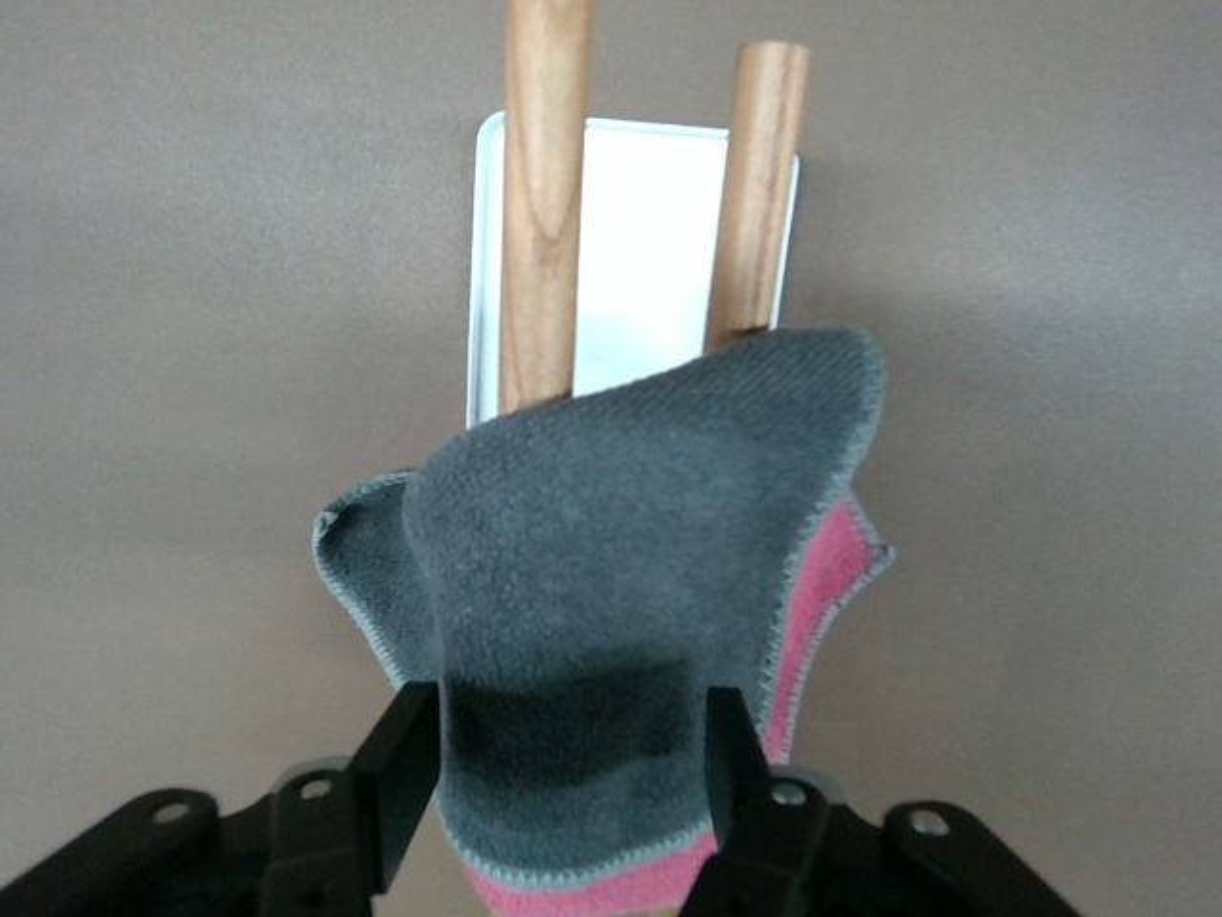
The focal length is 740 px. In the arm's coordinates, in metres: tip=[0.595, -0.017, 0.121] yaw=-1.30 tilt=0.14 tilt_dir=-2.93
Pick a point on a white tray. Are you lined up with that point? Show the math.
White tray: at (652, 186)
Going straight down, the gripper lands at: (570, 746)
Error right in the picture ≈ 0.025 m
Error up in the picture ≈ 0.133 m
Picture right, in the arm's axes = (cos(yaw), sin(yaw)) = (cos(-1.30), sin(-1.30)) = (0.267, -0.964)
Picture up, in the arm's axes = (-sin(yaw), cos(yaw)) = (0.964, 0.267)
Move = error right · picture right + error up · picture up = 0.025 · (0.267, -0.964) + 0.133 · (0.964, 0.267) = (0.135, 0.011) m
New position = tip + move = (0.595, -0.017) + (0.135, 0.011) = (0.730, -0.006) m
Distance to move = √(0.135² + 0.011²) = 0.135 m
Lined up (within 0.02 m)? 0.135 ≥ 0.02, so no
